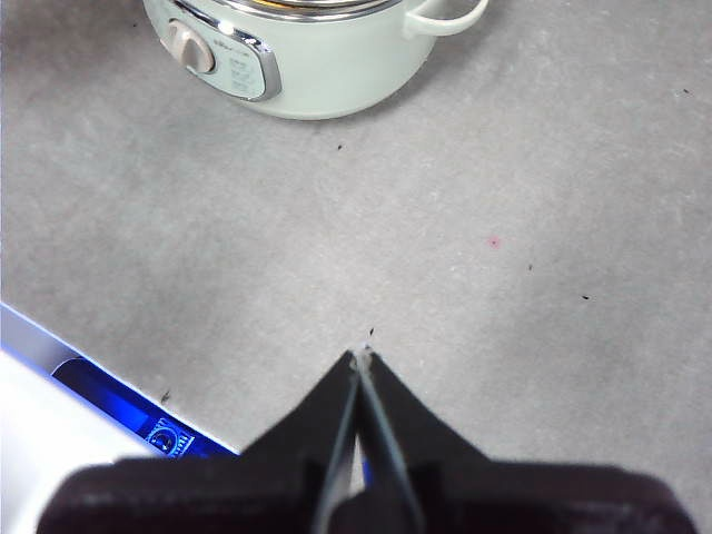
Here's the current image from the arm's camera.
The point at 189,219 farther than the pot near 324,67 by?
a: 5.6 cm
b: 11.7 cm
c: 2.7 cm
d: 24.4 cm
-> a
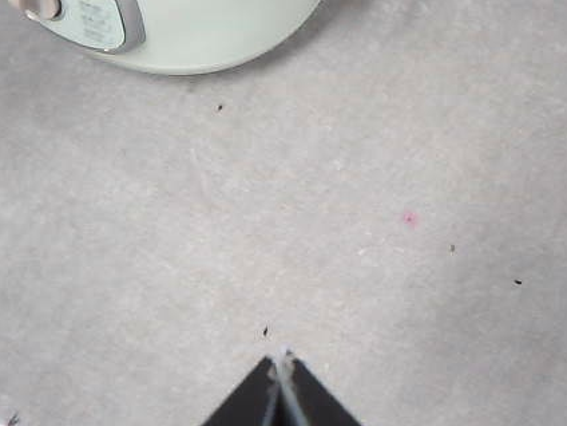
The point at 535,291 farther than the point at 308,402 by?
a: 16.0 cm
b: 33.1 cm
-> b
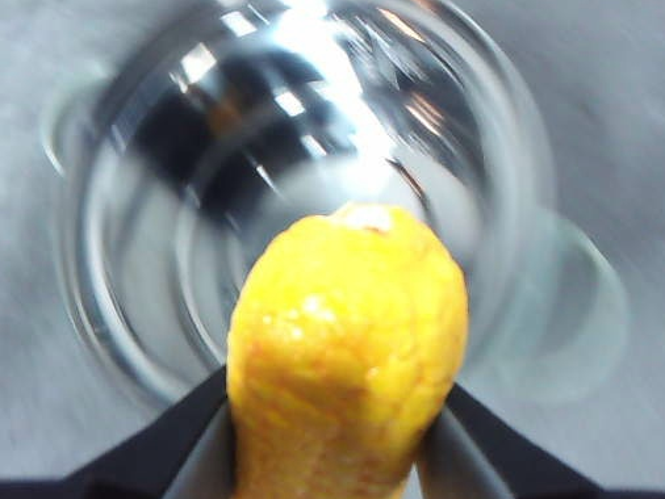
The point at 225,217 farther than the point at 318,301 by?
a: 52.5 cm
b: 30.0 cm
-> b
